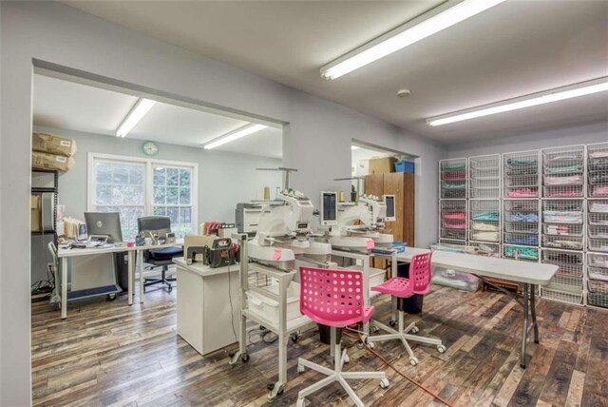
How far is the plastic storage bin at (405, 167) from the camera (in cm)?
498.0
